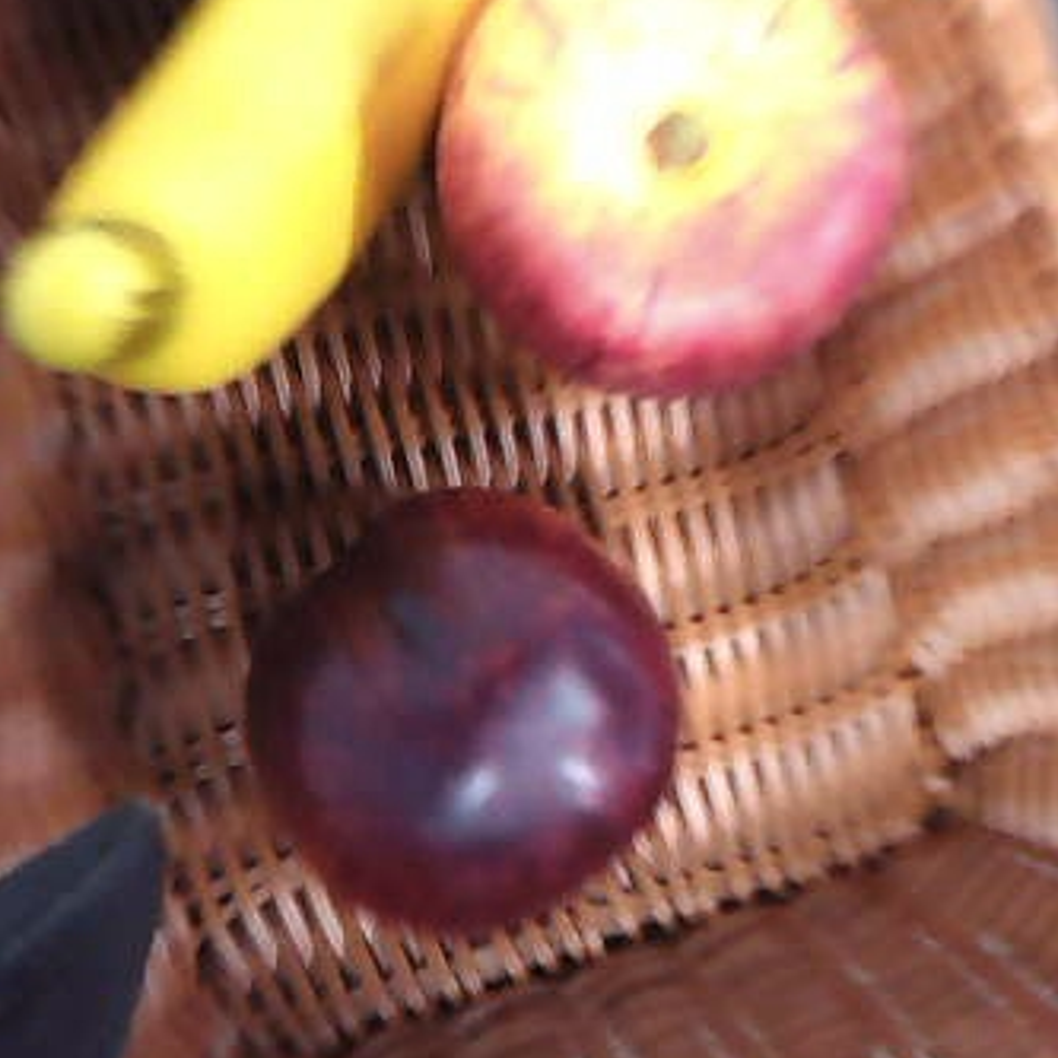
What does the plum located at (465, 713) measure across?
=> 5.6 centimeters
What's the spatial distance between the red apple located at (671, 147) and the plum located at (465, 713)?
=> 8.1 centimeters
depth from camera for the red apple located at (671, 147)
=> 19.6 centimeters
